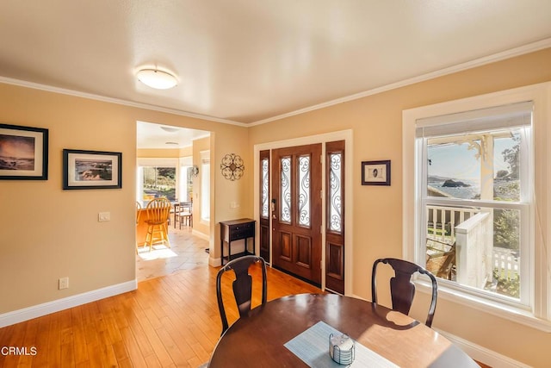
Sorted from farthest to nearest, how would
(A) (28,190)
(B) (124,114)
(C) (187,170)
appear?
1. (C) (187,170)
2. (B) (124,114)
3. (A) (28,190)

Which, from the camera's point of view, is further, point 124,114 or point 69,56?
point 124,114

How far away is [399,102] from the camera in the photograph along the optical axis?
8.41ft

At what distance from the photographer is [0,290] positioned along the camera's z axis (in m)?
2.48

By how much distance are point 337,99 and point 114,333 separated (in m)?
3.65

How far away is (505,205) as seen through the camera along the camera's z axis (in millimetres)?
1999

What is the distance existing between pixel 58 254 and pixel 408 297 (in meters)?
3.68

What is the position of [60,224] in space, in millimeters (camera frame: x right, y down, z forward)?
(-2547, 480, 2803)

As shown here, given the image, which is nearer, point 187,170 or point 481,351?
point 481,351

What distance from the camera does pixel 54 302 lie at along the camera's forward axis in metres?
2.77

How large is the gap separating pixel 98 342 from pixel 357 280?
282cm

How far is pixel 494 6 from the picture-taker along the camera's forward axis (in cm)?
143

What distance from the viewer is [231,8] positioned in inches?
57.4

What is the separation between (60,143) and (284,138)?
115 inches

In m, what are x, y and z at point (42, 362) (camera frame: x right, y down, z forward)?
(-1.97, 1.51, 2.00)

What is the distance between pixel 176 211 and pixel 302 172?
18.4 feet

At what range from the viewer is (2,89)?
8.09 ft

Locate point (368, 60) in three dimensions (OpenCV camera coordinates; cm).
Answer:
(83, -109, 210)

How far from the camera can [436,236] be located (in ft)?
7.97

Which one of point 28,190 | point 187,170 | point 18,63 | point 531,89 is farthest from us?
point 187,170

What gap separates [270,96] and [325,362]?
2.79m

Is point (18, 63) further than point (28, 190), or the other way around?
point (28, 190)

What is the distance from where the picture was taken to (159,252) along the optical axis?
4.95m
